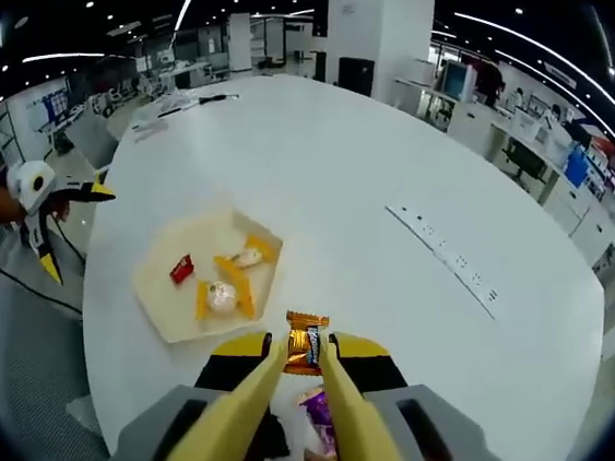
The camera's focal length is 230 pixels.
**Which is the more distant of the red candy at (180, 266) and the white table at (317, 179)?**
white table

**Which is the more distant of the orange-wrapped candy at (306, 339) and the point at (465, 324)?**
point at (465, 324)

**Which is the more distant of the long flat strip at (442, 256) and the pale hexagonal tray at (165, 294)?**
long flat strip

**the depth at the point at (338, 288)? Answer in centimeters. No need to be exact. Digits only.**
30

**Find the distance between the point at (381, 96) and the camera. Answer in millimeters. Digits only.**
2398

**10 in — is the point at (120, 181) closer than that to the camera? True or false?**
False

